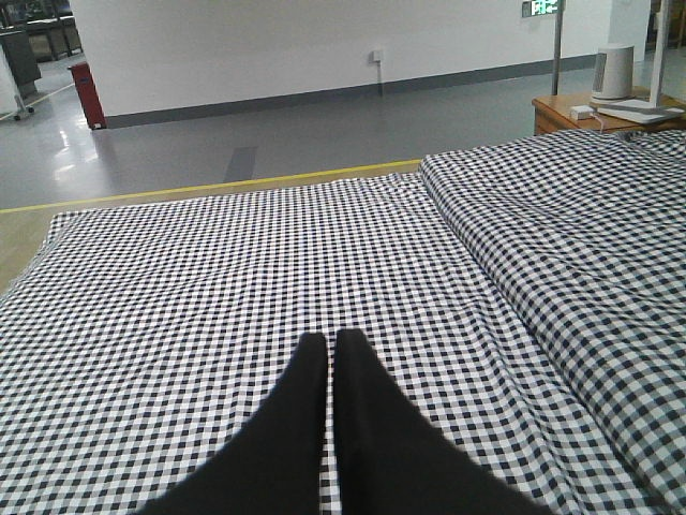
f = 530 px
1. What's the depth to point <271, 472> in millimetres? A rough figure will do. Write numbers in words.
Sixty-seven millimetres.
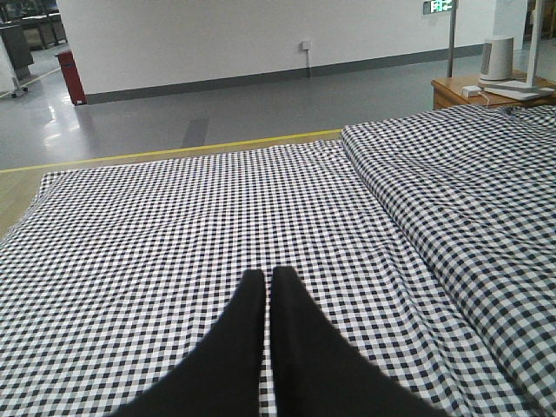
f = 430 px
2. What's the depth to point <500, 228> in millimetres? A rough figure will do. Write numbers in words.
Seven hundred seventy-one millimetres.
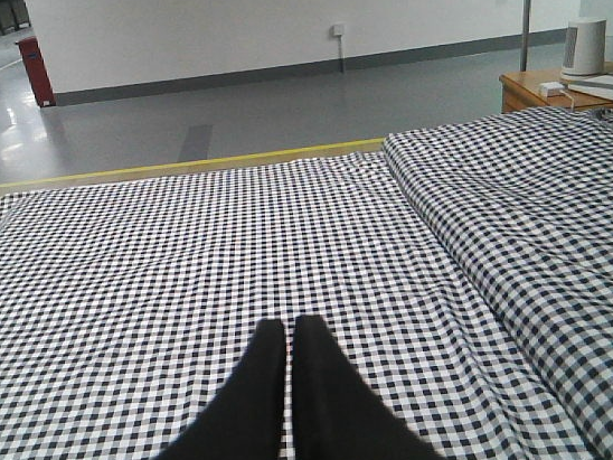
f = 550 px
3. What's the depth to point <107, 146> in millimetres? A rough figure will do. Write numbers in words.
Three thousand four hundred fifteen millimetres.
